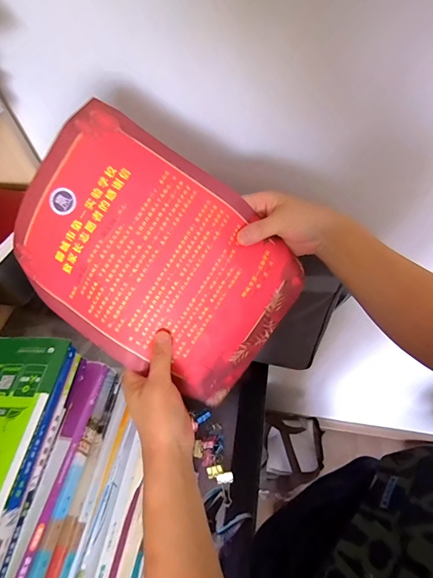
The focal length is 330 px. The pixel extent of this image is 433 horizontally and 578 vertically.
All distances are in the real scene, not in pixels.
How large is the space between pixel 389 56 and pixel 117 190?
38.4 cm

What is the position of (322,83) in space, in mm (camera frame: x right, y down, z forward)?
(178, -344, 557)

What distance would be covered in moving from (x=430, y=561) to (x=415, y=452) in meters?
0.080

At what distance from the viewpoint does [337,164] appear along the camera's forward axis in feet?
2.174

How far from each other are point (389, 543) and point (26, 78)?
63.9 cm

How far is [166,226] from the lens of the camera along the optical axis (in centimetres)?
32.4

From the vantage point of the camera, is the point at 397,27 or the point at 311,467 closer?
the point at 397,27

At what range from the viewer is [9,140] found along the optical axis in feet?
1.611

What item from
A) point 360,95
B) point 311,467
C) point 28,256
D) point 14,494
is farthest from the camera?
point 311,467

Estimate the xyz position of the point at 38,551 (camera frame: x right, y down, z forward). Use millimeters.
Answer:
(-166, 244, 310)

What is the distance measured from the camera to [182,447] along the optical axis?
0.310 m

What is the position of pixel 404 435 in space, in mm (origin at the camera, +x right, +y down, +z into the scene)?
(707, 549, 1247)

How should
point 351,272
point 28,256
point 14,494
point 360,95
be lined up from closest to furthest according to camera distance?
point 14,494
point 28,256
point 351,272
point 360,95

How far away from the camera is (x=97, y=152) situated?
1.007 ft

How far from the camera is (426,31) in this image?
13.68 inches

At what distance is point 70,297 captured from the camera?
0.329 metres

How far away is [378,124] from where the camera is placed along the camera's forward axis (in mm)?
531

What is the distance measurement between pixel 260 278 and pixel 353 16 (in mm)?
375

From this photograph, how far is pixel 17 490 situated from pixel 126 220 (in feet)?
0.840

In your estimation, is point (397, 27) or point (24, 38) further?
point (24, 38)

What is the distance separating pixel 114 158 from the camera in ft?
1.015

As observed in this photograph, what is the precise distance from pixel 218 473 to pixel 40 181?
499 mm

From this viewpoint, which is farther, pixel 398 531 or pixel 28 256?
pixel 28 256
